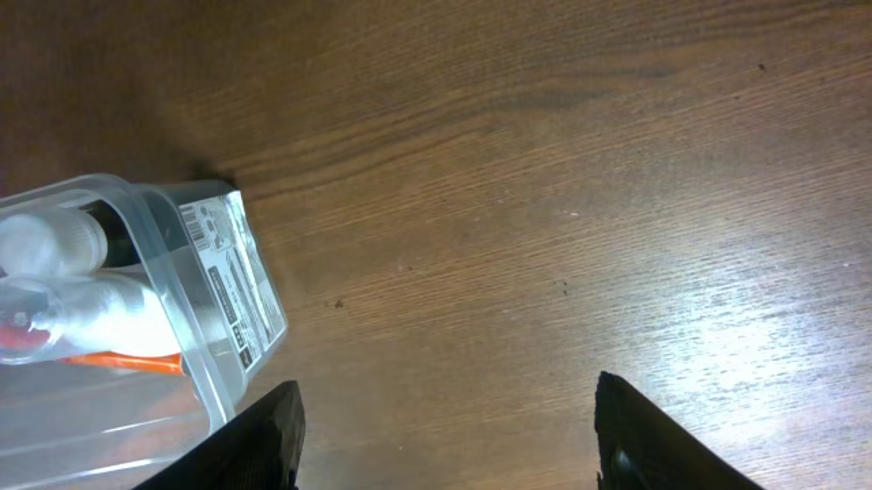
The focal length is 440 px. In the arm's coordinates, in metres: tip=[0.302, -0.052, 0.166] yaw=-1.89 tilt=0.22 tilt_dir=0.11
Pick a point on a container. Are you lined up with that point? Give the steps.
Container: at (98, 422)
Going straight down, the gripper lands at: (460, 235)
Offset right in the image ≈ -0.270 m
Offset up in the image ≈ -0.152 m
Image right, in the arm's axes = (cos(yaw), sin(yaw)) = (cos(-1.89), sin(-1.89)) = (-0.314, -0.949)
Image up, in the arm's axes = (-sin(yaw), cos(yaw)) = (0.949, -0.314)
Move = offset right * image right + offset up * image up = -0.270 * (-0.314, -0.949) + (-0.152) * (0.949, -0.314) = (-0.059, 0.304) m
New position = tip + move = (0.302, -0.052) + (-0.059, 0.304) = (0.243, 0.252) m
Length of the move = sqrt((-0.059)^2 + 0.304^2) = 0.310 m
Lined up (within 0.02 m)? 0.310 >= 0.02, so no
